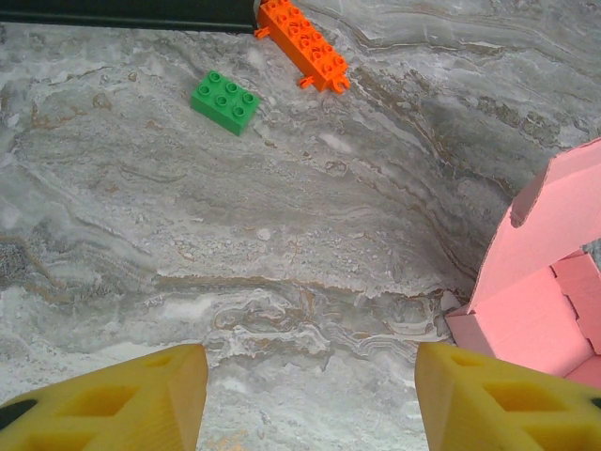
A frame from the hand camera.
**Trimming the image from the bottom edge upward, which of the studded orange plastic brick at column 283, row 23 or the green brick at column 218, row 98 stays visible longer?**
the studded orange plastic brick

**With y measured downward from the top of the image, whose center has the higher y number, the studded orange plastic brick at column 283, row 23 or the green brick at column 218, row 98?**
the green brick

